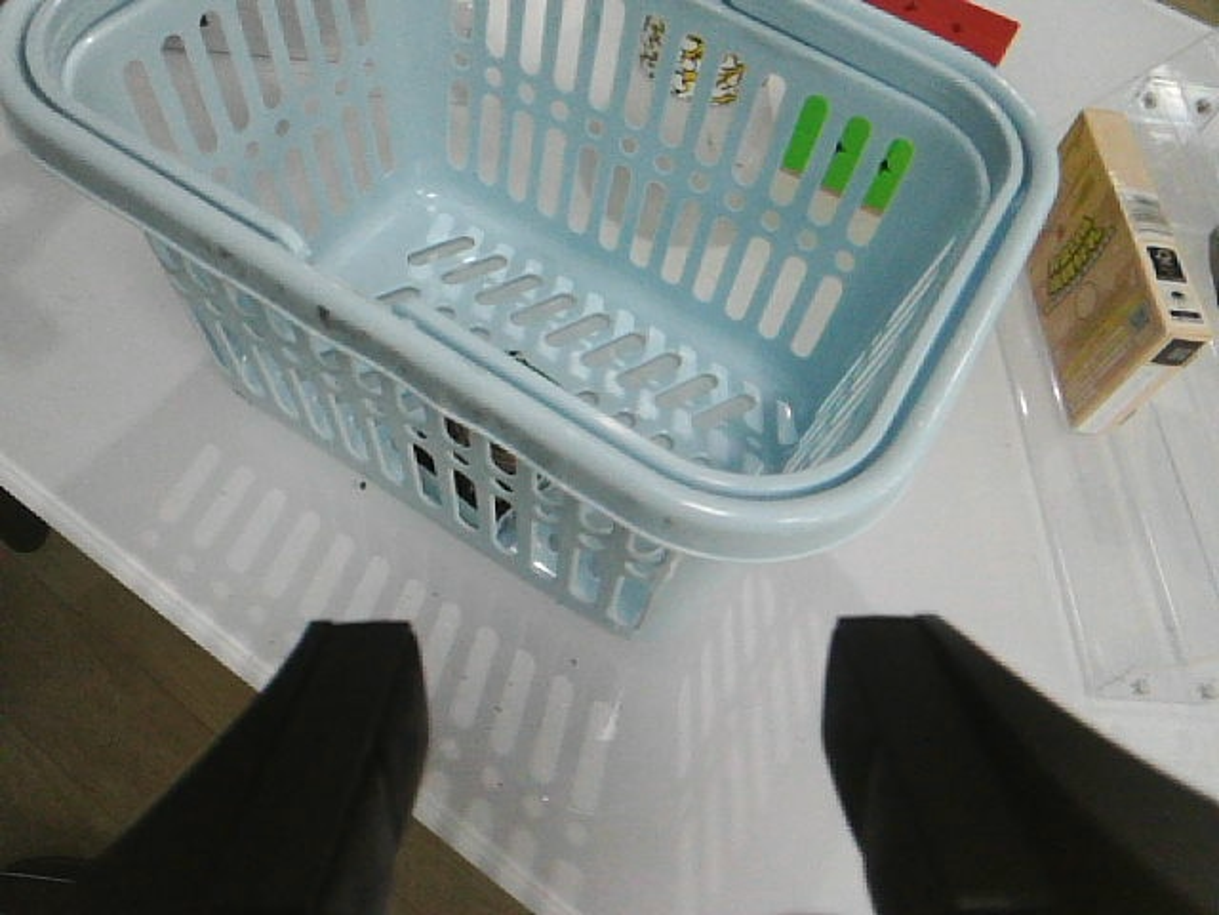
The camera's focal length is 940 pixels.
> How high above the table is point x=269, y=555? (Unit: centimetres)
approx. 0.0 cm
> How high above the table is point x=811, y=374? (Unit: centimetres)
approx. 2.7 cm
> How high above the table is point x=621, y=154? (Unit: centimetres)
approx. 8.7 cm
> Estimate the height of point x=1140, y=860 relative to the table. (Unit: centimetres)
approx. 32.1 cm
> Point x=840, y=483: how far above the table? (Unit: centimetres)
approx. 18.6 cm
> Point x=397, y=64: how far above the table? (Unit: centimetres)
approx. 9.0 cm
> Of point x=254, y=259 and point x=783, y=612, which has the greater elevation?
point x=254, y=259
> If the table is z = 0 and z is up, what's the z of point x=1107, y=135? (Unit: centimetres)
approx. 8.6 cm
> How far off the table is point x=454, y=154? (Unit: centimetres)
approx. 3.3 cm
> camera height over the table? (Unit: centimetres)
approx. 38.7 cm
